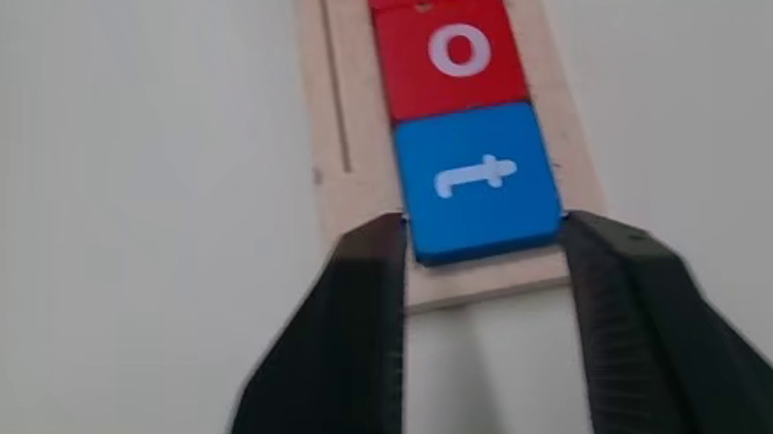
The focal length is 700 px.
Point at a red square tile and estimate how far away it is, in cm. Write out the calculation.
Position in the image: (450, 55)
Endpoints: (383, 68), (515, 44)
Size in pixels = sqrt((515 - 383)**2 + (68 - 44)**2) = 134 px
Physical size ~ 3.1 cm
Depth = focal length * physical size / size in pixels = 700 * 3.1 / 134 = 16.2 cm
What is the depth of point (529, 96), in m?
0.158
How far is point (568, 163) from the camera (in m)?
0.153
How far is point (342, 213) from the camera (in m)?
0.150
